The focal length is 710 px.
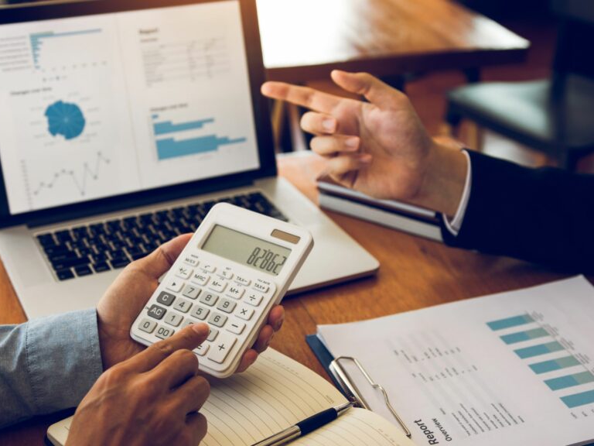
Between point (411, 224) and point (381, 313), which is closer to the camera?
point (381, 313)

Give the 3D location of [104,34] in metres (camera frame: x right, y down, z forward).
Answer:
(-0.26, -0.25, 0.95)

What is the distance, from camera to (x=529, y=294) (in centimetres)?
87

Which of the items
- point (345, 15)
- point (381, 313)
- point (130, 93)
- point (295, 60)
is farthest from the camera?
point (345, 15)

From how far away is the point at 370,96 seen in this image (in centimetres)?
92

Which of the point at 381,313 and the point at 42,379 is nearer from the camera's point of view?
the point at 42,379

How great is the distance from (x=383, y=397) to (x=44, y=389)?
32 cm

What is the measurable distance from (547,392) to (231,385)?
31 centimetres

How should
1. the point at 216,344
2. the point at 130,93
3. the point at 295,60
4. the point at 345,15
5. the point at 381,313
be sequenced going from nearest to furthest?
1. the point at 216,344
2. the point at 381,313
3. the point at 130,93
4. the point at 295,60
5. the point at 345,15

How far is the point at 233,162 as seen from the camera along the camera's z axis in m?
1.05

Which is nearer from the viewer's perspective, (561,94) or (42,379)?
(42,379)

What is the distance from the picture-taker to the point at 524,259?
924mm

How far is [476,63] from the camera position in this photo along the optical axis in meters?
1.63

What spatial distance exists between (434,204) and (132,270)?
1.39 feet

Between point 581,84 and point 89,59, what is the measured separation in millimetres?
1658

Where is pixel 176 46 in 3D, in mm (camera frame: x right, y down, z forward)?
(-169, -247, 992)

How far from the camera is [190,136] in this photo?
1020 mm

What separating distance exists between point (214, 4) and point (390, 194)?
370 millimetres

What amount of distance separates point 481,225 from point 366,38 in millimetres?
873

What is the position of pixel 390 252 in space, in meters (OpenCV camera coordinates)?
(0.12, 0.04, 0.95)

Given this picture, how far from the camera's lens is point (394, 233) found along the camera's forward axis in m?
1.00

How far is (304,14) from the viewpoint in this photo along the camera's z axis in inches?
71.4

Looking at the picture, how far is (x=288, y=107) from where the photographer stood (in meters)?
2.43
